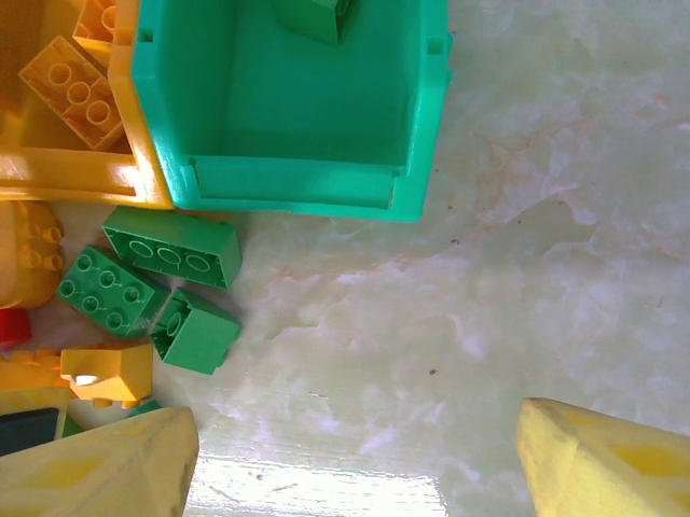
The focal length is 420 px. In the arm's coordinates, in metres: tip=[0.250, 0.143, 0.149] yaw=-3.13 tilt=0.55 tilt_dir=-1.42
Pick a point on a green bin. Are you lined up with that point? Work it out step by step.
Green bin: at (290, 183)
Spot straight below the gripper: (376, 353)
Offset right in the image ≈ -0.036 m
Offset up in the image ≈ 0.083 m
Image right, in the arm's axes = (cos(yaw), sin(yaw)) = (cos(-3.13), sin(-3.13)) = (-1.000, -0.012)
Image up, in the arm's axes = (-sin(yaw), cos(yaw)) = (0.012, -1.000)
Move = offset right × image right + offset up × image up = -0.036 × (-1.000, -0.012) + 0.083 × (0.012, -1.000) = (0.037, -0.083) m
Goal = tip + move = (0.250, 0.143) + (0.037, -0.083) = (0.287, 0.060) m
Length of the move = √(0.037² + (-0.083)²) = 0.091 m
Lined up (within 0.02 m)? 0.091 ≥ 0.02, so no
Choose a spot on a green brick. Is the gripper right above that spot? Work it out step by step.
Green brick: at (313, 17)
Spot straight below the gripper: (376, 353)
Offset right in the image ≈ -0.027 m
Offset up in the image ≈ 0.181 m
Image right, in the arm's axes = (cos(yaw), sin(yaw)) = (cos(-3.13), sin(-3.13)) = (-1.000, -0.012)
Image up, in the arm's axes = (-sin(yaw), cos(yaw)) = (0.012, -1.000)
Move = offset right × image right + offset up × image up = -0.027 × (-1.000, -0.012) + 0.181 × (0.012, -1.000) = (0.029, -0.181) m
Goal = tip + move = (0.250, 0.143) + (0.029, -0.181) = (0.279, -0.038) m
Length of the move = √(0.029² + (-0.181)²) = 0.183 m
Lined up (within 0.02 m)? 0.183 ≥ 0.02, so no
